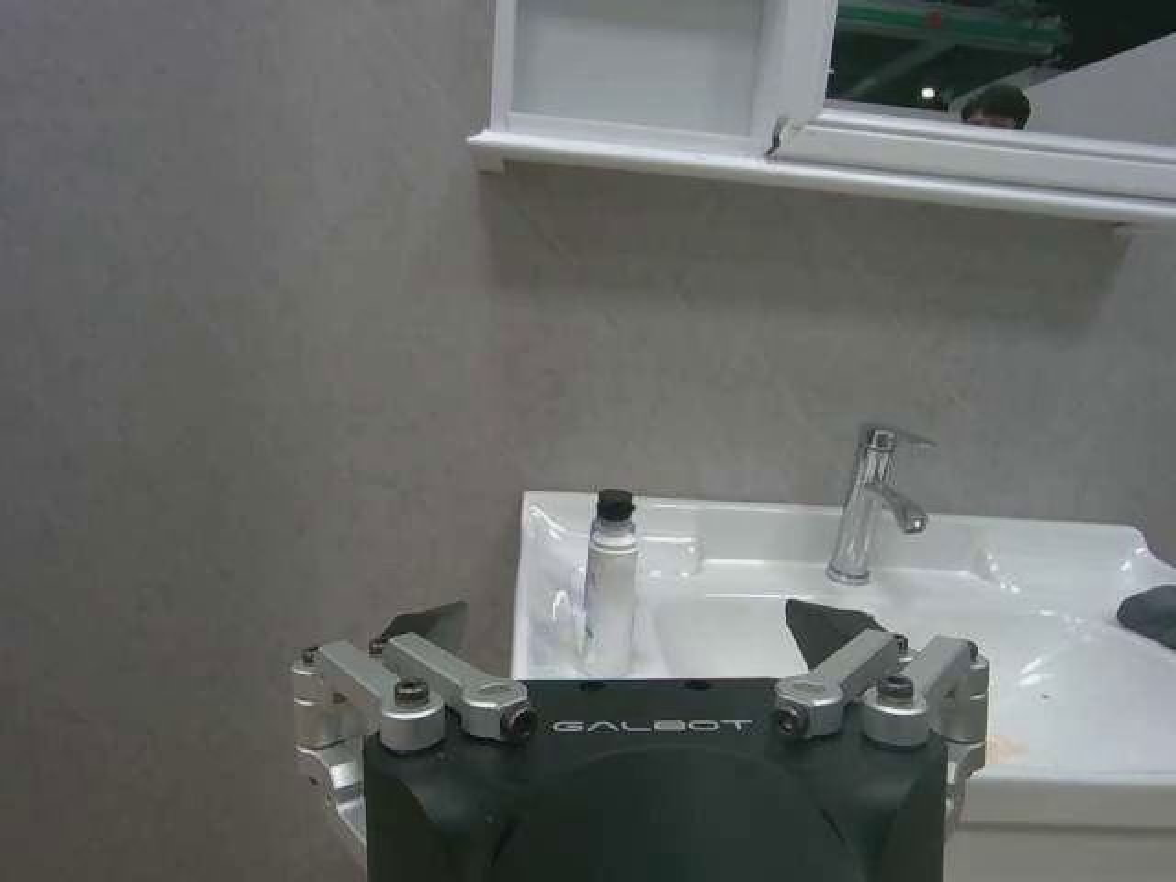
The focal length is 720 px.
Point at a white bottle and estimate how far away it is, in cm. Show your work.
Position in the image: (610, 579)
Edges: (586, 583), (635, 585)
Span in the image = sqrt((635 - 586)^2 + (585 - 583)^2) = 49 px
Physical span: about 4.0 cm
Distance from the camera = focal length * physical span / span in the image = 720 * 4.0 / 49 = 58.8 cm
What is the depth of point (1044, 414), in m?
0.915
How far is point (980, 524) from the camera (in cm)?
92.1
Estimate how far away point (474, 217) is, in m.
0.812
